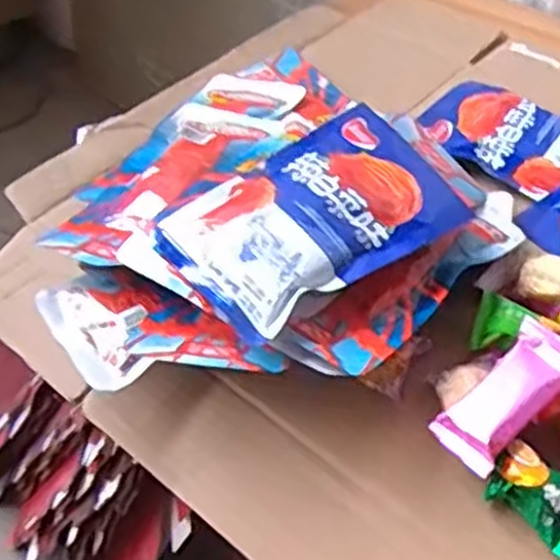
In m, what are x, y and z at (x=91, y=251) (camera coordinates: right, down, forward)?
(-0.126, -0.020, 0.545)

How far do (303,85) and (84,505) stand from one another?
0.442 meters

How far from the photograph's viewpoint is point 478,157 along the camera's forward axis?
0.630 m

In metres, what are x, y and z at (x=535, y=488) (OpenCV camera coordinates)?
(0.136, 0.110, 0.428)

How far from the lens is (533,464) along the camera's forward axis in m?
0.435

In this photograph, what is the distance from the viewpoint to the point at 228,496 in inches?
19.48

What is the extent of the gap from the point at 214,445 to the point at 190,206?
0.497ft

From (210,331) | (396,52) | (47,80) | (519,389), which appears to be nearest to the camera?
(519,389)

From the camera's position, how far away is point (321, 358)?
44.9 centimetres

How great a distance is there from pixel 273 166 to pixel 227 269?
0.094 meters

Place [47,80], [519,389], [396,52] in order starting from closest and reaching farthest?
[519,389], [396,52], [47,80]

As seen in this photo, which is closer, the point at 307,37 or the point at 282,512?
the point at 282,512

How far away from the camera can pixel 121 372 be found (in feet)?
1.645

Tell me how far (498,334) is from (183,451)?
0.211 metres

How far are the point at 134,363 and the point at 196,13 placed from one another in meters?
1.141

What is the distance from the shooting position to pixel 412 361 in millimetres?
504

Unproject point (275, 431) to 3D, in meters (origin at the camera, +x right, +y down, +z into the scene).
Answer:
(-0.002, 0.094, 0.510)

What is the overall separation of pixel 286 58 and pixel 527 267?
1.029 feet

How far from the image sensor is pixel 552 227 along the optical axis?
584 millimetres

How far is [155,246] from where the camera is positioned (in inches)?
20.13

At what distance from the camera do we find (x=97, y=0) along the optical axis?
1401 mm

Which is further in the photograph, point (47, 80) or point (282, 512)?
point (47, 80)

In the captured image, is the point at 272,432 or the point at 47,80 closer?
the point at 272,432
